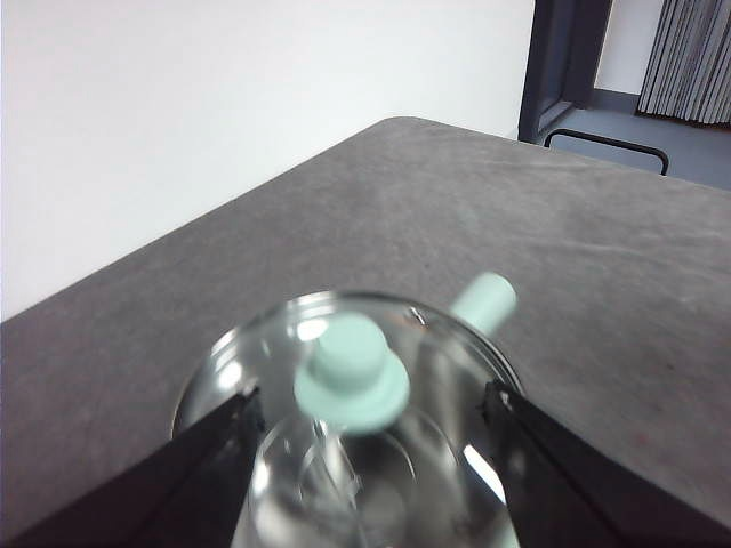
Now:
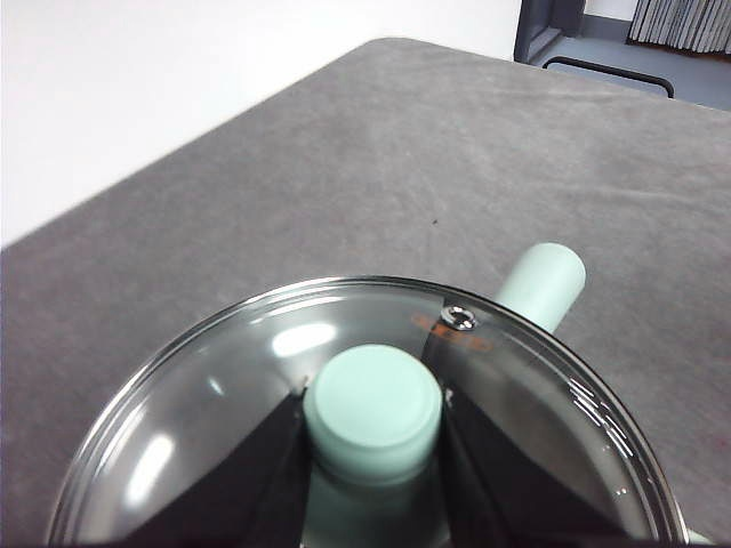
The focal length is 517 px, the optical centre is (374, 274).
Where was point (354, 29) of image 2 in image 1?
[370, 109]
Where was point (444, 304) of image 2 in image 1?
[407, 308]
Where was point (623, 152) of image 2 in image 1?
[589, 214]
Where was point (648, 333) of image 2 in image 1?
[591, 356]
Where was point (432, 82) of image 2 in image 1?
[434, 154]
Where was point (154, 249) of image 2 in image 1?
[201, 282]
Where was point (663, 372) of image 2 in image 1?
[599, 385]
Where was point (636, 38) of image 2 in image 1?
[645, 110]
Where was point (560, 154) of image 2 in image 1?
[535, 214]
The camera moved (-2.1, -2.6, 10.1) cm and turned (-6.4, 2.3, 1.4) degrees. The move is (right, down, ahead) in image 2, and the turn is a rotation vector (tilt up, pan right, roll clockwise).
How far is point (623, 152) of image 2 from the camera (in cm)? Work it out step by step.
Match in image 1: (589, 214)
Lens distortion: small
Without the rotation = (589, 214) rotated by (6.4, -2.3, -1.4) degrees = (567, 151)
Disparity in x = 567 - 623 = -56 px
Pixels from centre = 567 - 374 = 193 px
Depth = (focal length × move right - pixels from centre × move ahead) / disparity = (517 × (-2.1) - 193 × 10.1) / (-56) = (-1085.7 - 1949.3) / (-56) = -3035 / (-56) = 54.2 cm
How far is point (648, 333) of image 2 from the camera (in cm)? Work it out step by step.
Match in image 1: (591, 356)
Lens distortion: small
Without the rotation = (591, 356) rotated by (6.4, -2.3, -1.4) degrees = (566, 292)
Disparity in x = 566 - 648 = -82 px
Pixels from centre = 566 - 374 = 192 px
Depth = (focal length × move right - pixels from centre × move ahead) / disparity = (517 × (-2.1) - 192 × 10.1) / (-82) = (-1085.7 - 1939.2) / (-82) = -3024.9 / (-82) = 36.9 cm
